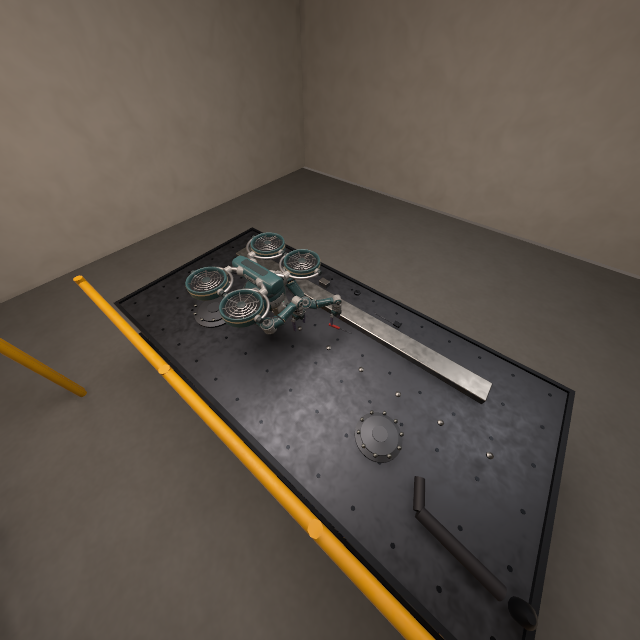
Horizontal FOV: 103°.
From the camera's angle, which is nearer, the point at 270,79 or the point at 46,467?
the point at 46,467

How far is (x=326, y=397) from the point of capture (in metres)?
1.66

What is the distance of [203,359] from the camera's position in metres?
1.84

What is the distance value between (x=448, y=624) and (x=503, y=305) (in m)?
3.34

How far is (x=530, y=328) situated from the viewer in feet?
10.24

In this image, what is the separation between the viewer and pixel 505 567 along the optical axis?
1156mm

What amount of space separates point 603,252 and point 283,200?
5.47m

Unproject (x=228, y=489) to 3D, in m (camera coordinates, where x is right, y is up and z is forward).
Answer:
(-0.742, -1.375, 2.045)

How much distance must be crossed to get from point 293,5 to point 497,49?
11.476 feet

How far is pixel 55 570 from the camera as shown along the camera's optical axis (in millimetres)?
1742

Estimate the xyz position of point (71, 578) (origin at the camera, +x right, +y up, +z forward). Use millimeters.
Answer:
(-1693, -1761, 1718)

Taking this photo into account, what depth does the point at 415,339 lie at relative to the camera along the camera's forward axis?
1.96m

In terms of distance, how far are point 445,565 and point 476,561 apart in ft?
0.45

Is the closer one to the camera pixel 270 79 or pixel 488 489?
pixel 488 489

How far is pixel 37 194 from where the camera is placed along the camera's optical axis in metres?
3.12

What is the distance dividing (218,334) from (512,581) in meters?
2.14

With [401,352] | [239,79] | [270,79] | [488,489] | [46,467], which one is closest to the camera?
[488,489]

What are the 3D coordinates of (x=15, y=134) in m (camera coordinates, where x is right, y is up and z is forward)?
(-3.354, 2.044, 2.777)

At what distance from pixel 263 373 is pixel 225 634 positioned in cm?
160.4

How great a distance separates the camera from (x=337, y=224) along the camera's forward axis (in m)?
4.63

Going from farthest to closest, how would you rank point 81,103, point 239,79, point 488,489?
point 239,79 > point 81,103 > point 488,489

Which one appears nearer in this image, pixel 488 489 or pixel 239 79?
pixel 488 489

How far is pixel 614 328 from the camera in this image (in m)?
3.13
